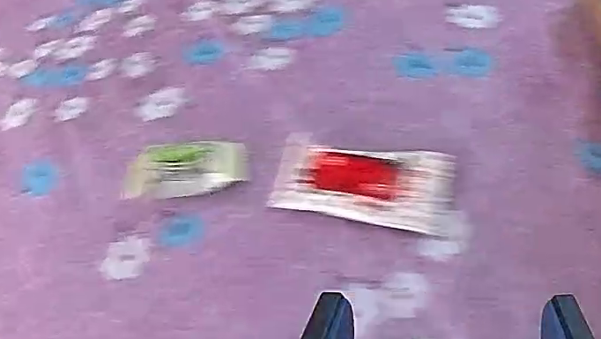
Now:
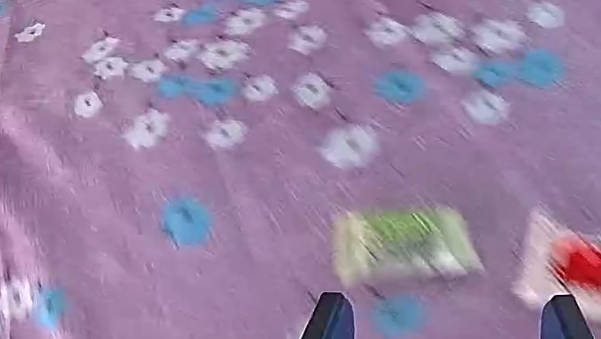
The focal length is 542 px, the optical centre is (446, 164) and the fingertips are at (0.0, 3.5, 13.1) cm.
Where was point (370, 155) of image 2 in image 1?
[173, 108]
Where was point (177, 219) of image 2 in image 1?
[33, 179]
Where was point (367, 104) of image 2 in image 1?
[177, 69]
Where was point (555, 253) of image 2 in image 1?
[308, 167]
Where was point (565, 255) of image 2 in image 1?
[316, 168]
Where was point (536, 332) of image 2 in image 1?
[290, 235]
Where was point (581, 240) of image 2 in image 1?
[332, 154]
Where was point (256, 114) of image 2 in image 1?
[95, 90]
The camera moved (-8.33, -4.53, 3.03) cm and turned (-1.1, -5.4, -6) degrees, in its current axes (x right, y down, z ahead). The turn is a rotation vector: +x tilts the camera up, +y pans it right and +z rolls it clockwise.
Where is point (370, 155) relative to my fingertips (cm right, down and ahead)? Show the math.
Same point in image 1: (173, 108)
Lens distortion: too large to triangulate
Estimated depth ≈ 25.0 cm
Right of the camera = (x − centre x) × depth ÷ focal length = (370 − 446) × 25.0 ÷ 542 = -3.5 cm
Down from the camera = (y − centre y) × depth ÷ focal length = (155 − 164) × 25.0 ÷ 542 = -0.4 cm
Offset = (right, down, depth) − fingertips = (-3.5, -0.4, 25.0) − (0.0, 3.5, 13.1) = (-3.5, -3.9, 11.9) cm
Is that point where the fingertips would close? no
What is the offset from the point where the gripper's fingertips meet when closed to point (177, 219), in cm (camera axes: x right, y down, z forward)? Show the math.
Same point in image 1: (33, 179)
Lens distortion: too large to triangulate
Estimated depth ≈ 22.9 cm
Right of the camera ≈ -12.5 cm
Down from the camera ≈ 2.6 cm
Offset = (right, down, depth) − fingertips = (-12.5, 2.6, 22.9) − (0.0, 3.5, 13.1) = (-12.5, -0.9, 9.8) cm
Is that point where the fingertips would close? no
